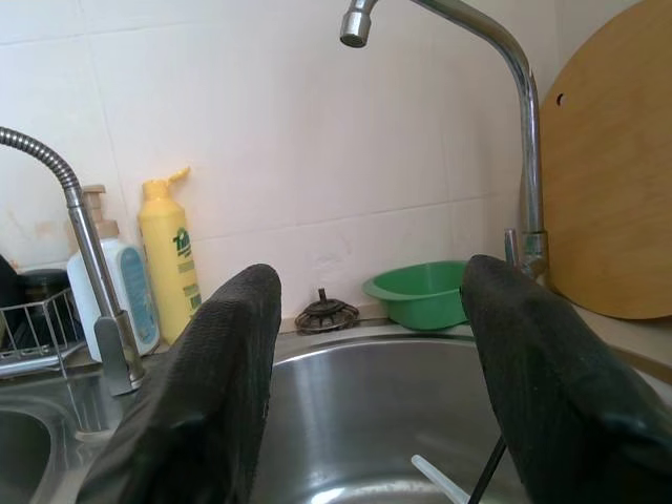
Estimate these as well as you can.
Prompt: Which is nearer in depth, the surface at <274, 258> or the surface at <336, 424>? Answer in a sentence.
Response: In this photo, of the surface at <274, 258> and the surface at <336, 424>, the one closer to the camera is the surface at <336, 424>.

Prompt: Say how far the surface at <274, 258> is from the surface at <572, 107>. No need to be exact. Reply in plain English.
Response: Straight-line distance, the surface at <274, 258> to the surface at <572, 107>: 14 inches.

Prompt: Depth-wise, which is further back, the surface at <638, 103> or the surface at <265, 88>? Answer in a sentence.
Response: Comparing the surface at <638, 103> with the surface at <265, 88>, the object at greater depth is the surface at <265, 88>.

Prompt: Quick one: depth of the surface at <488, 168>? No need to be exact. Answer in a sentence.
Response: Along the camera's viewing axis, the surface at <488, 168> is 21 inches out.

